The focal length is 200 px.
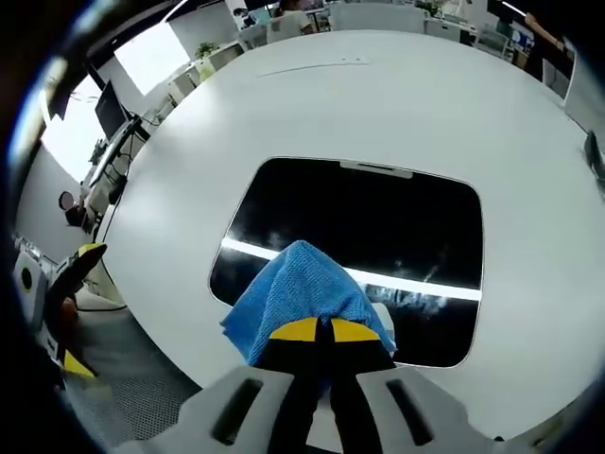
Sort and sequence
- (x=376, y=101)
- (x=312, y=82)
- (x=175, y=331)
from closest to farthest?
(x=175, y=331)
(x=376, y=101)
(x=312, y=82)

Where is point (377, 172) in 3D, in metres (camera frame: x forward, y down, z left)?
(0.170, -0.053, -0.058)

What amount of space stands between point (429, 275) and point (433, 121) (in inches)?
7.65

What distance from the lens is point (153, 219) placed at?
0.241 meters

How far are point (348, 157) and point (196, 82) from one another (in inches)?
201.01

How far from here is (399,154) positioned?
0.179m

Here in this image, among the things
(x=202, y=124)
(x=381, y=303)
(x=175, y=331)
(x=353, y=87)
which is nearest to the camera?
(x=381, y=303)

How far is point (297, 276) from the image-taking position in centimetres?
11.2

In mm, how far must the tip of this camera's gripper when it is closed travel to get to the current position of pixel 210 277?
118

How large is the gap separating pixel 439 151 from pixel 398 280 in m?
0.146

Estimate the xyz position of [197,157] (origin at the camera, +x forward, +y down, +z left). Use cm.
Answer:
(27.3, -12.1, 19.4)

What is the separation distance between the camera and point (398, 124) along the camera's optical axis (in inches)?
7.79

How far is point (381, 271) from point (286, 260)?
6.7cm

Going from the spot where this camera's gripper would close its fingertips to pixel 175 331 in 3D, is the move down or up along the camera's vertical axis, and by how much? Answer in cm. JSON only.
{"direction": "down", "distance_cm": 5.4}

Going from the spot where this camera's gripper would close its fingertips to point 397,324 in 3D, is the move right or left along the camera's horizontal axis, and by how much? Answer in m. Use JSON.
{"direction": "right", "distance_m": 0.045}

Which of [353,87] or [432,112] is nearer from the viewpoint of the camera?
[432,112]

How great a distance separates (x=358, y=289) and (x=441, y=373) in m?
0.098

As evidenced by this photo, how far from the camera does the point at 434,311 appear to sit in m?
0.111

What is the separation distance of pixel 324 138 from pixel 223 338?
9.07 inches

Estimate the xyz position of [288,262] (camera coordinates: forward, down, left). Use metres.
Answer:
(0.116, 0.019, 0.015)

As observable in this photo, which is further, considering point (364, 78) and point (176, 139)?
point (176, 139)

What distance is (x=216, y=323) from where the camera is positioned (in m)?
0.151

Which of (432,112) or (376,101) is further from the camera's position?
(376,101)

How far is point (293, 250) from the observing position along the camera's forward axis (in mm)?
120

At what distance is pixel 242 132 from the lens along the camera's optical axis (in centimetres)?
26.3

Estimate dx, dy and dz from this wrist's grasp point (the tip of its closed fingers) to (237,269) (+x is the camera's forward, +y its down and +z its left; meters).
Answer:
(0.036, -0.022, 0.078)

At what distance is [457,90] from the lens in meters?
0.215
